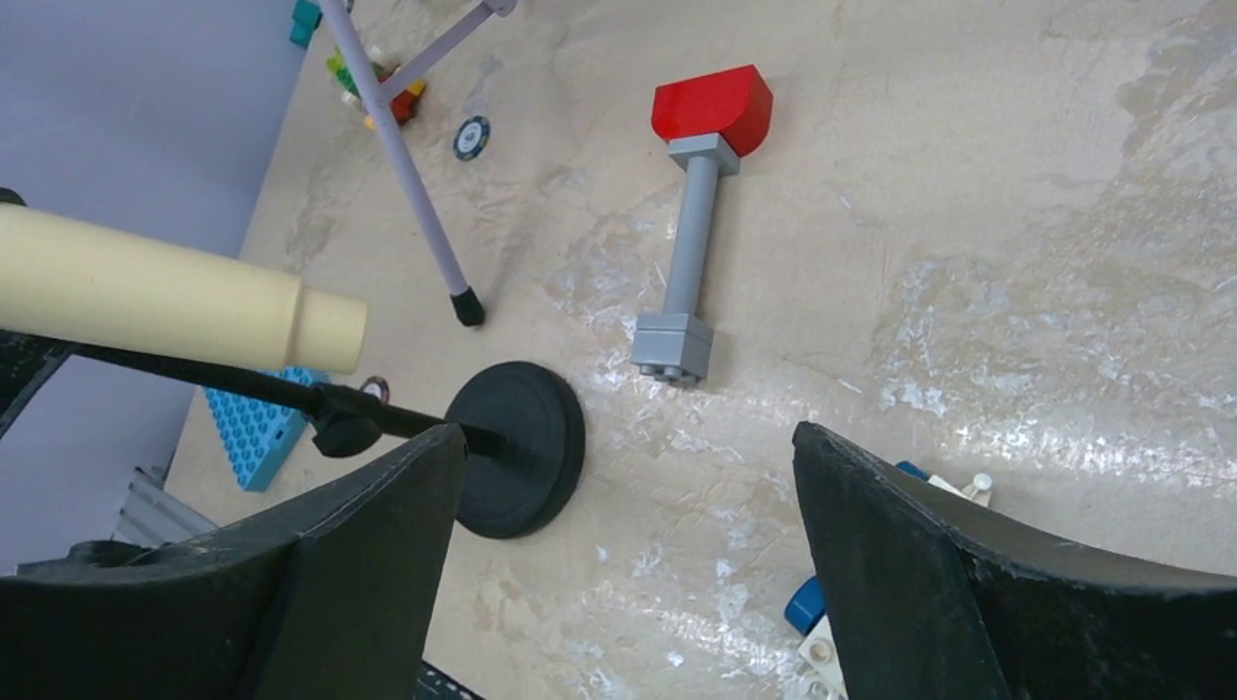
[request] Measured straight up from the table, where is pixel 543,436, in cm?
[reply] 1.8
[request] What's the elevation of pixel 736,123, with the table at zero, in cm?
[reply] 2.8
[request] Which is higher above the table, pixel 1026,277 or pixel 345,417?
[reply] pixel 345,417
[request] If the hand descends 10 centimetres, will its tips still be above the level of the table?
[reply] Yes
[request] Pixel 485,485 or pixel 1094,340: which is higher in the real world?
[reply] pixel 485,485
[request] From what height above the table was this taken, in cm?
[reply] 31.3
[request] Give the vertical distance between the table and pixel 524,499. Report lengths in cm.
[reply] 1.9
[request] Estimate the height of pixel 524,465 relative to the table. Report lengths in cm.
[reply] 1.9
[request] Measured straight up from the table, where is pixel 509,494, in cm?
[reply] 2.0
